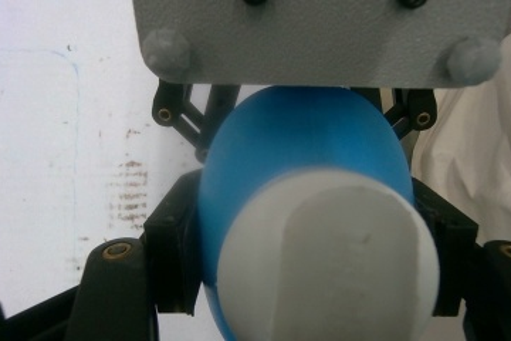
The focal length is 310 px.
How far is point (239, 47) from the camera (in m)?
0.062
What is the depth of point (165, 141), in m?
0.327
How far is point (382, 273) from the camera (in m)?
0.057
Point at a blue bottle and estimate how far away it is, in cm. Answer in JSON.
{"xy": [298, 149], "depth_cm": 6.9}
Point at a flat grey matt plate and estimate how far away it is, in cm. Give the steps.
Location: (320, 39)
Edge pixels: (139, 44), (500, 44)
Size in the image = 500 - 139 = 361 px
True size ≈ 7.2 cm
Depth = focal length × true size / size in the image = 310 × 7.2 / 361 = 6.2 cm
